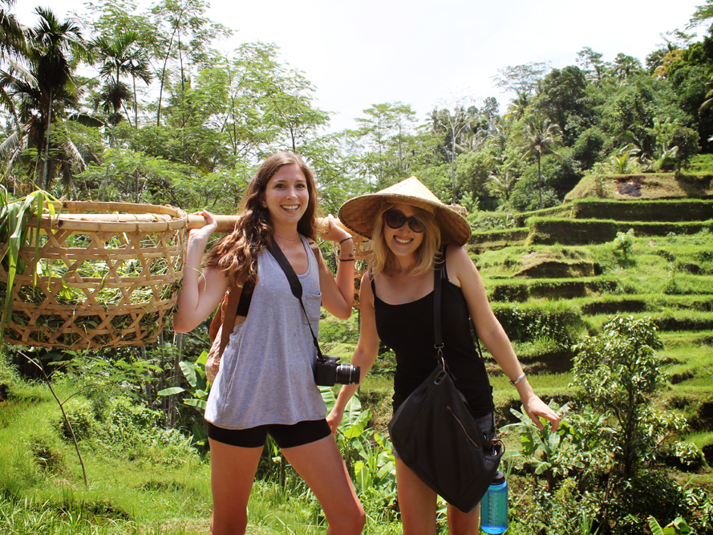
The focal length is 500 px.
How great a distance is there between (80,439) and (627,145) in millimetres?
29157

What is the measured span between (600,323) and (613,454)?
817 centimetres

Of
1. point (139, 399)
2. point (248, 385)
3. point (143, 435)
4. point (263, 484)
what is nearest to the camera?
point (248, 385)

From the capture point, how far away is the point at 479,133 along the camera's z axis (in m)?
43.2

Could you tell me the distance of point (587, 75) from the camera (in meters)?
42.0

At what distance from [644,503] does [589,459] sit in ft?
2.20

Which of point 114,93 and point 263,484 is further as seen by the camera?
point 114,93

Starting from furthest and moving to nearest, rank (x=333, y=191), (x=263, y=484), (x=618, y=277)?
(x=618, y=277) → (x=333, y=191) → (x=263, y=484)

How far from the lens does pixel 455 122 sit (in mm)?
23416

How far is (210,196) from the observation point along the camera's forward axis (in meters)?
7.60

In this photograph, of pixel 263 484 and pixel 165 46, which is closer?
pixel 263 484

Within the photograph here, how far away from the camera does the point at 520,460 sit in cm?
606

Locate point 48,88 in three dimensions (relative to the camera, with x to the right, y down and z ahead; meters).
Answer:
(-7.36, -4.28, 11.87)

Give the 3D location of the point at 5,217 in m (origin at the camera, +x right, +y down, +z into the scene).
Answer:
(-0.86, -0.12, 1.22)

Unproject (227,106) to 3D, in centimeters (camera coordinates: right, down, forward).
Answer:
(-231, -289, 895)

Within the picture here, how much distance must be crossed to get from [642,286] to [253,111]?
1196 centimetres

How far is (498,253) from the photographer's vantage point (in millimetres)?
17782

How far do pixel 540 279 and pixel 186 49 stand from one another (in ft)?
37.2

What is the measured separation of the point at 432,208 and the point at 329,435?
0.85m

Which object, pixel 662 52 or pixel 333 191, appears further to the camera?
pixel 662 52

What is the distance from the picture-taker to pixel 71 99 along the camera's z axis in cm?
1365

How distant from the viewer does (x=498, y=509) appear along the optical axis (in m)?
1.73

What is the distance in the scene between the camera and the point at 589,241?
18068 millimetres
